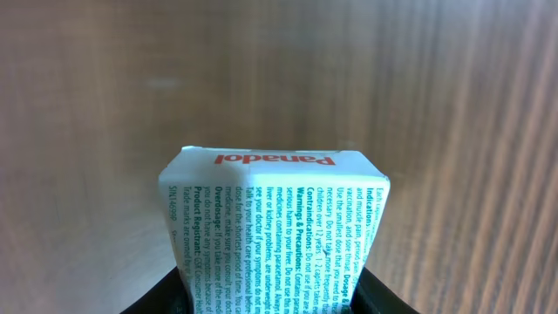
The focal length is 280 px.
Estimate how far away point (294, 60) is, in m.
0.089
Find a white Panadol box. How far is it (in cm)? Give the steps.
Position in the image: (274, 210)
Edges: (169, 230), (376, 230)
Apparent span = 376 - 169 = 207 px
Real span ≈ 4.6 cm
Depth = focal length * real span / apparent span = 280 * 4.6 / 207 = 6.2 cm
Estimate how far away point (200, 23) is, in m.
0.085
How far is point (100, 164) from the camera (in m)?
0.097
